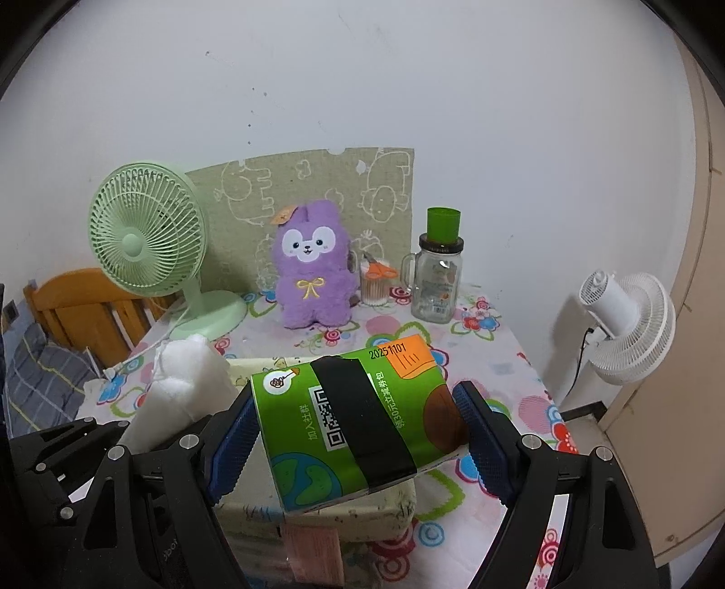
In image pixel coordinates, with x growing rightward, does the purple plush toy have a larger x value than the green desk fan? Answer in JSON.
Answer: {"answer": "yes"}
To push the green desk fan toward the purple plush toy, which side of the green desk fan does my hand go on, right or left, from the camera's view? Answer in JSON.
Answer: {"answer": "left"}
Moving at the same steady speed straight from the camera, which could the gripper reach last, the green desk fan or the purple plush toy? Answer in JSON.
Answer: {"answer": "the purple plush toy"}
